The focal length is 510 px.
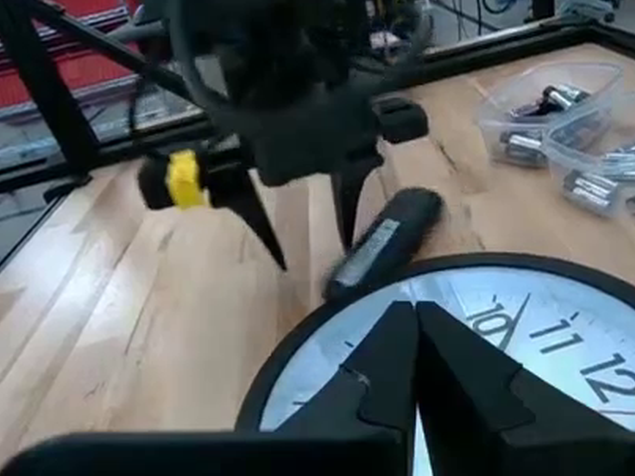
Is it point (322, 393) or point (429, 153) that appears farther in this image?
point (429, 153)

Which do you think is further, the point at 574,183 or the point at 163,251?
the point at 163,251

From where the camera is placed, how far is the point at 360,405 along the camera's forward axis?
0.203ft

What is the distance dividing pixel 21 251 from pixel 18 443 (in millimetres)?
295

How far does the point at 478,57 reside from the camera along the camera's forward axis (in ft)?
2.316

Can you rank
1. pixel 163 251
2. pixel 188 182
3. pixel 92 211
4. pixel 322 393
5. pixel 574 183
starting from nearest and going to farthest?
pixel 322 393 → pixel 188 182 → pixel 574 183 → pixel 163 251 → pixel 92 211

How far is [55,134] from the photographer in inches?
28.50

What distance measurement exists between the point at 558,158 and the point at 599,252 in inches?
4.27

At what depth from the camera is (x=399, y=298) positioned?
271 mm

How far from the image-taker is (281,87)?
26.5 centimetres

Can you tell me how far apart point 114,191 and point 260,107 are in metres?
0.426

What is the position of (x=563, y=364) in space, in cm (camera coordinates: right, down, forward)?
(10.4, 5.4, 20.6)

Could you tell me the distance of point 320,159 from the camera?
298mm

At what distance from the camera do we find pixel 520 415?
2.30 inches

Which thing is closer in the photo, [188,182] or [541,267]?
[541,267]

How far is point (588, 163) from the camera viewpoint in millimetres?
363

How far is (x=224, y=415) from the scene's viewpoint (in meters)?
0.289

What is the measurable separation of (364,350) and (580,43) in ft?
2.565

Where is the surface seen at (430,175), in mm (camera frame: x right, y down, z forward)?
(105, -57, 459)

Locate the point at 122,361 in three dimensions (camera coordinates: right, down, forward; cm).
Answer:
(-13.0, 8.3, 35.7)

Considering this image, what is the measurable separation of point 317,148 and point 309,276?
116 millimetres

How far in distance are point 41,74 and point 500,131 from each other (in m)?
0.578

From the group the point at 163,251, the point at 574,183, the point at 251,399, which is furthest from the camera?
the point at 163,251
